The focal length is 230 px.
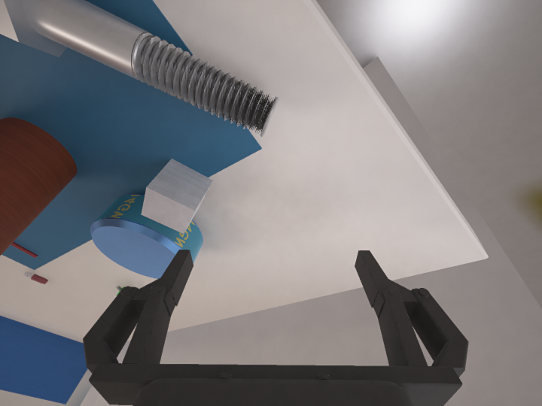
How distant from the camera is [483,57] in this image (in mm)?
724

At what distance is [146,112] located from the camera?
0.134 meters

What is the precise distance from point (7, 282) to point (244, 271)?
0.563 metres

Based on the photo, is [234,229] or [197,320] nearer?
[234,229]

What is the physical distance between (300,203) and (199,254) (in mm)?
137

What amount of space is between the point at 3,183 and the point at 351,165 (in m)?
0.203

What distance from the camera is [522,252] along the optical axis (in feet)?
4.153

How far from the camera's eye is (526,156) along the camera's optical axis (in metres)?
0.908

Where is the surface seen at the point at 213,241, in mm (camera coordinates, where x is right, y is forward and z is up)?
(-56, 220, -38)

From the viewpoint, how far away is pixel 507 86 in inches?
30.09

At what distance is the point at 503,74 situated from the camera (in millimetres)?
744

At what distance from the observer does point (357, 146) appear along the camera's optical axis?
0.415 ft

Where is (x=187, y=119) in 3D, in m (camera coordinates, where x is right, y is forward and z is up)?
(-0.049, 0.132, 0.049)

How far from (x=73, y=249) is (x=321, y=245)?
1.040 feet

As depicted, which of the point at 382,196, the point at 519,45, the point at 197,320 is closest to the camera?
the point at 382,196

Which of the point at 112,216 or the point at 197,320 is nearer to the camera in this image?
the point at 112,216

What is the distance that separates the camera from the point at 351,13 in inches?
27.90

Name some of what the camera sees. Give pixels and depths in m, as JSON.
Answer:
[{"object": "bolt", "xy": [135, 56], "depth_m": 0.090}, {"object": "block", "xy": [175, 195], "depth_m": 0.140}, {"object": "plug", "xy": [36, 277], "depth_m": 0.392}, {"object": "can", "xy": [141, 237], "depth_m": 0.168}]
